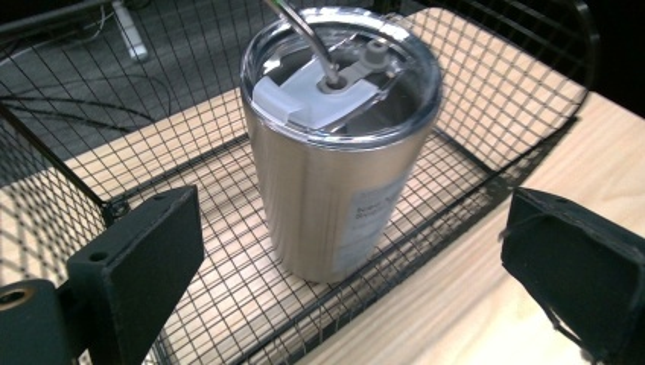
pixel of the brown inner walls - Brown inner walls not visible.
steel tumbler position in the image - (339, 152)
